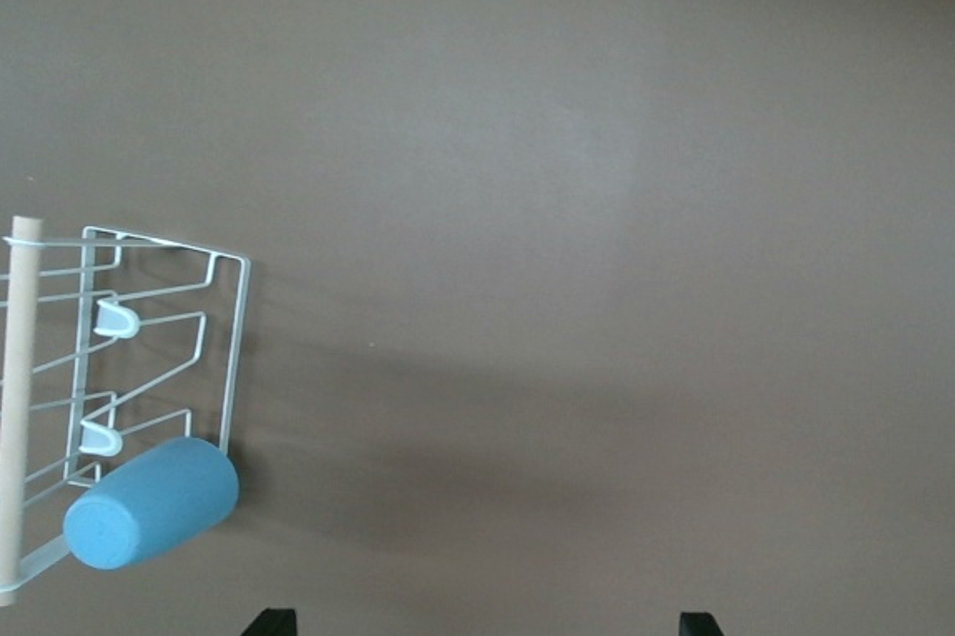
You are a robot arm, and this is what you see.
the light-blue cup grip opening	71 millimetres
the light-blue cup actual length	141 millimetres
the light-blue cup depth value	484 millimetres
